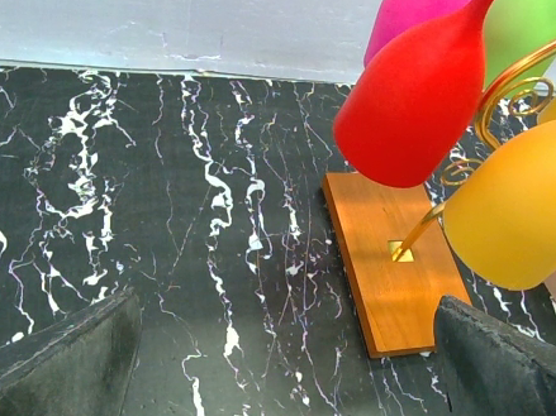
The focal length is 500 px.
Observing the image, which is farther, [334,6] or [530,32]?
[334,6]

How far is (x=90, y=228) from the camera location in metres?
0.480

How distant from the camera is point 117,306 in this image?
0.427 ft

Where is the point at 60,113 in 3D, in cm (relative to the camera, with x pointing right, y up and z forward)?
(-23.9, 10.4, 55.8)

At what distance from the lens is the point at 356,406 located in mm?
426

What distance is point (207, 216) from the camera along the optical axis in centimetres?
51.6

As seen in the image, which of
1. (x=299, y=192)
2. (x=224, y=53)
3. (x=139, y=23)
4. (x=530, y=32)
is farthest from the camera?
(x=224, y=53)

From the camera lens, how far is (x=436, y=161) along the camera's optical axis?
13.19 inches

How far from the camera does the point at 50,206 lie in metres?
0.484

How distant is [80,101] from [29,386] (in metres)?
0.542

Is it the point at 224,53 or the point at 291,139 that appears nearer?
the point at 291,139

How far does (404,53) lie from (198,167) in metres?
0.306

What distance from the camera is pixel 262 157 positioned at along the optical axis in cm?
58.2

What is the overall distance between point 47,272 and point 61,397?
383 mm

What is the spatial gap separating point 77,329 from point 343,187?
461 mm

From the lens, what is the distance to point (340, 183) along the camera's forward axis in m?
0.553

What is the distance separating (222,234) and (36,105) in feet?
0.841

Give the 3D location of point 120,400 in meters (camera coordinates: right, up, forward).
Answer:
(-0.042, -0.052, 0.131)

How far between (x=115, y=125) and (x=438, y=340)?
1.634ft

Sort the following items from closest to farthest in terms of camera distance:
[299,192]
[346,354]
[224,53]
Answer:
[346,354] < [299,192] < [224,53]

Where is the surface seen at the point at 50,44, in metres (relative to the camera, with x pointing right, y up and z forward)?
(-0.268, 0.191, 0.602)

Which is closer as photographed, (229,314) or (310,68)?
(229,314)

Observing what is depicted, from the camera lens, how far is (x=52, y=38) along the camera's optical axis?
59.9 centimetres
